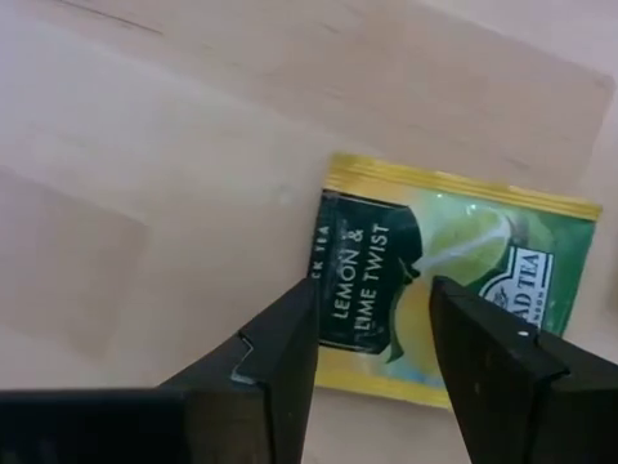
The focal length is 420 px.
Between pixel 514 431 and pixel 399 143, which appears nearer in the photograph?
pixel 514 431

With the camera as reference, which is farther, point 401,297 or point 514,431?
point 401,297

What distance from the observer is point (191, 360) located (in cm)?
12.7

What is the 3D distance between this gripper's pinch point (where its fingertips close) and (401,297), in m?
0.01

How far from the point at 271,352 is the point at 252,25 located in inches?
3.80

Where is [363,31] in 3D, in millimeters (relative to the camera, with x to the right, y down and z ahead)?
(16, -58, 120)

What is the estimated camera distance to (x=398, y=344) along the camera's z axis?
0.385 ft

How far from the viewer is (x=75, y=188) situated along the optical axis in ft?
0.42

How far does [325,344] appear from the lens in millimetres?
119

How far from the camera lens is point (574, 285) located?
11.4 centimetres

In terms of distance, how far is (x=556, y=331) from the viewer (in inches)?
4.48

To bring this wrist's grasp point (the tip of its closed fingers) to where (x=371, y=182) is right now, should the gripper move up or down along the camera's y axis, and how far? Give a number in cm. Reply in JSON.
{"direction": "up", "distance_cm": 3.2}

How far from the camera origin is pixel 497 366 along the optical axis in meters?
0.07

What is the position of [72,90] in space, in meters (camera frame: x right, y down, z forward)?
(-0.069, -0.041, 0.127)

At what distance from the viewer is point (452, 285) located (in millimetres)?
98

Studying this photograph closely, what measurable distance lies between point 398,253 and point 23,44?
0.407 ft

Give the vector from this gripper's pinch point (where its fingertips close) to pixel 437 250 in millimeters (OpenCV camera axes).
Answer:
(16, -13, 7)

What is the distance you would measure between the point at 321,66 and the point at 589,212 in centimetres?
8.8

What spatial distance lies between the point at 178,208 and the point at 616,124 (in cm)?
13.0

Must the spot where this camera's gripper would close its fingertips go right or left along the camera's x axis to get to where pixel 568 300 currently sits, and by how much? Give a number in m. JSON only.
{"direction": "right", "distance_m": 0.055}

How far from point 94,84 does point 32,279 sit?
2.36 inches

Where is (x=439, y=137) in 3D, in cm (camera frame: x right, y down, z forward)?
(3.8, -2.7, 11.9)

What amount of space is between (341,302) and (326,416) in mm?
36

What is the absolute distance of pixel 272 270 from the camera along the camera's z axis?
12.4cm
